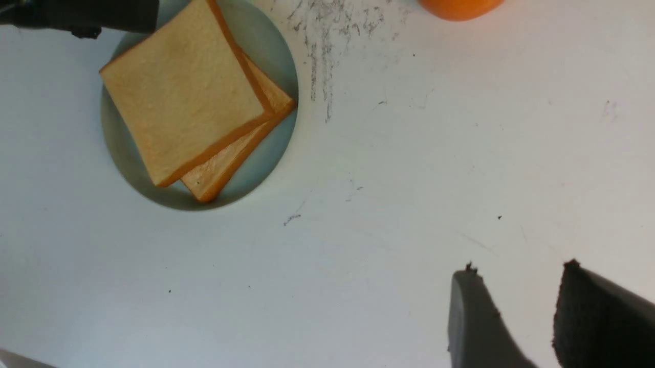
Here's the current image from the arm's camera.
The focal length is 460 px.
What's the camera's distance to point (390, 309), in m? 0.366 metres
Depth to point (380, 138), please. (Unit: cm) 37.4 centimetres
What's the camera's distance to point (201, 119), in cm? 37.5 centimetres
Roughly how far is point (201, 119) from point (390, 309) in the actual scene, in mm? 214 millimetres
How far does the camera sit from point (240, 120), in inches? 14.3 inches
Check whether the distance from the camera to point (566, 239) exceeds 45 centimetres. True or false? false
